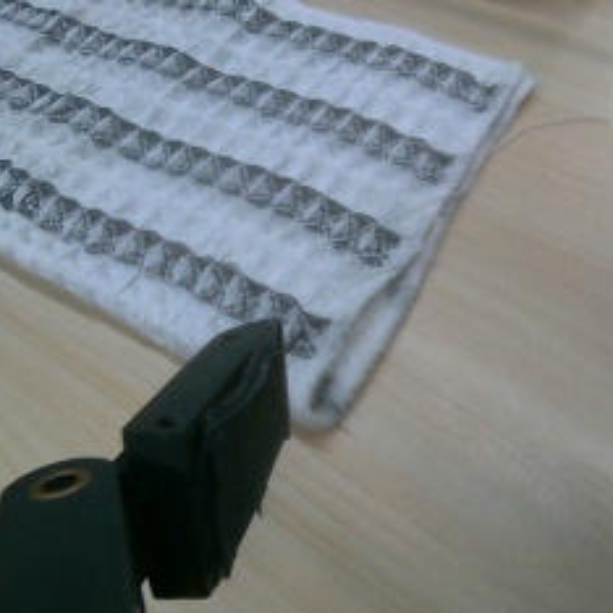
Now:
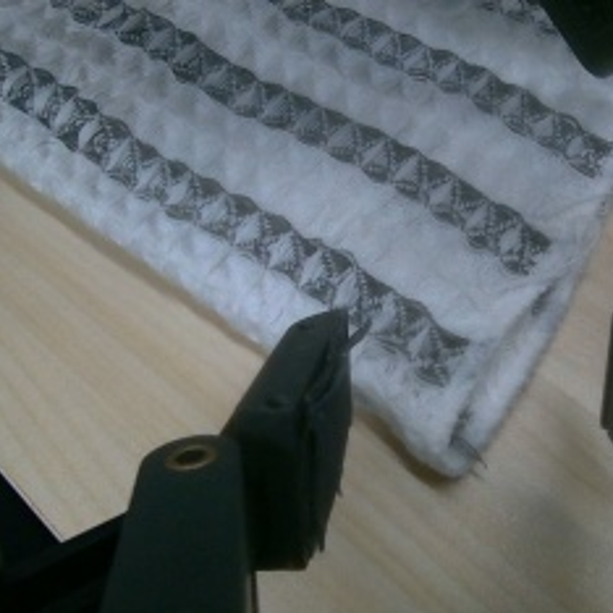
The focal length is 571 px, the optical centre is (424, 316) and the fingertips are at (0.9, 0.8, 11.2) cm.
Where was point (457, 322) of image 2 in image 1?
[321, 307]
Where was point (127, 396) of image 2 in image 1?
[55, 399]
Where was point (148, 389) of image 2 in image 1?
[72, 391]
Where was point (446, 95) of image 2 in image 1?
[317, 134]
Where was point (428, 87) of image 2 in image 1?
[302, 129]
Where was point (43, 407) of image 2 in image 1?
out of view
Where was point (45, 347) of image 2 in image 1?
out of view
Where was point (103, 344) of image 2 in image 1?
[34, 360]
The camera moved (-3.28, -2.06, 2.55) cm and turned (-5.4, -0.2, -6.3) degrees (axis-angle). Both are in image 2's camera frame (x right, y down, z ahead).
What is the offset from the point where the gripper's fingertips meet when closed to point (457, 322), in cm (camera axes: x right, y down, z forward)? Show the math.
Match in image 1: (321, 307)
Lens distortion: small
With the camera's turn undone = (321, 307) rotated by (5.4, 0.2, 6.3) degrees = (327, 242)
Shift in x = 327 - 457 = -130 px
Pixels from centre = 327 - 424 = -97 px
Depth = (focal length × move right - pixels from centre × move ahead) / shift = (571 × (-3.28) - (-97) × 2.55) / (-130) = (-1872.88 - (-247.35)) / (-130) = -1625.53 / (-130) = 12.5 cm
Right of the camera = (x - centre x) × depth / focal length = (457 - 424) × 12.5 / 571 = 0.7 cm
Down from the camera = (y - centre y) × depth / focal length = (322 - 316) × 12.5 / 571 = 0.1 cm
From the fingertips = (right, down, depth) - fingertips = (0.7, 0.1, 12.5) - (0.9, 0.8, 11.2) = (-0.2, -0.7, 1.3) cm
Between the fingers? maybe
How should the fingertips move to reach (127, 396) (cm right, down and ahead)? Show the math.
Match in image 1: (55, 399)
Lens distortion: small
With the camera's turn undone = (55, 399) rotated by (5.4, 0.2, 6.3) degrees = (56, 304)
Shift in y = 304 - 396 = -92 px
Pixels from centre = 304 - 316 = -12 px
Depth = (focal length × move down - pixels from centre × move ahead) / shift = (571 × (-2.06) - (-12) × 2.55) / (-92) = (-1176.26 - (-30.6)) / (-92) = -1145.66 / (-92) = 12.5 cm
Right of the camera = (x - centre x) × depth / focal length = (127 - 424) × 12.5 / 571 = -6.5 cm
Down from the camera = (y - centre y) × depth / focal length = (396 - 316) × 12.5 / 571 = 1.8 cm
From the fingertips = (right, down, depth) - fingertips = (-6.5, 1.8, 12.5) - (0.9, 0.8, 11.2) = (-7.4, 1.0, 1.3) cm
Between the fingers? no
